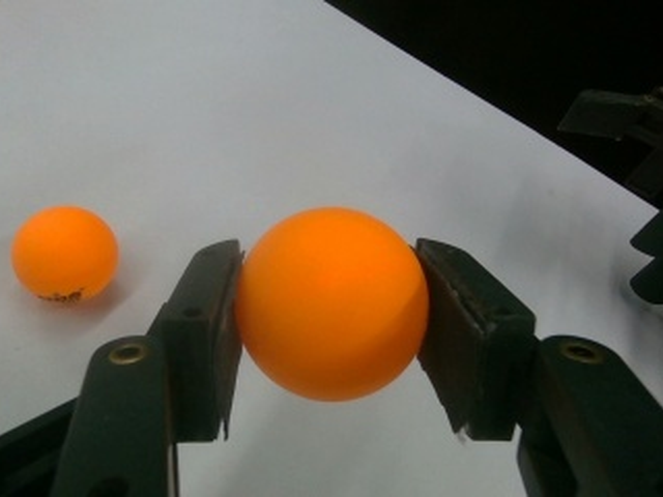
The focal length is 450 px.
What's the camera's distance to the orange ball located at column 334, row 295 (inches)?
~2.7 inches
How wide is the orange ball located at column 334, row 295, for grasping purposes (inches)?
~1.3 inches
